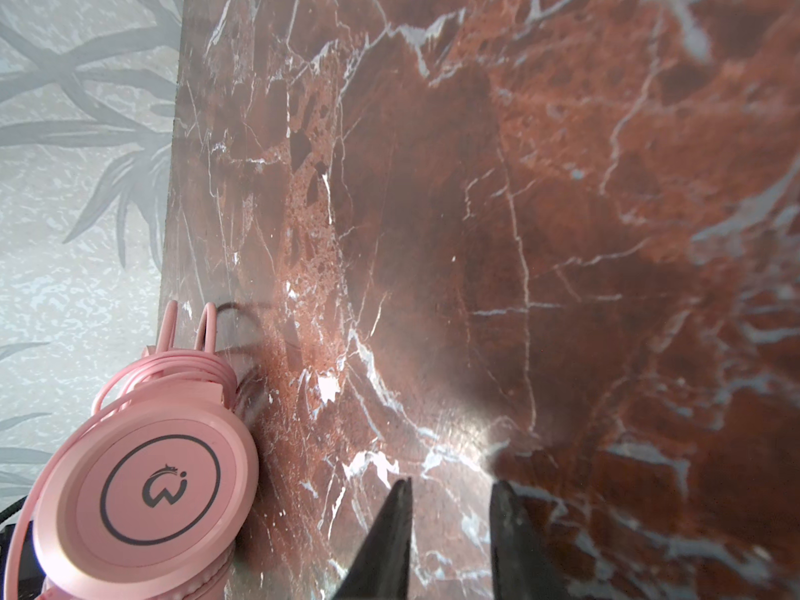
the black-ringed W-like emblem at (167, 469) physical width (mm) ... 20
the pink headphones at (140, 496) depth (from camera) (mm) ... 185
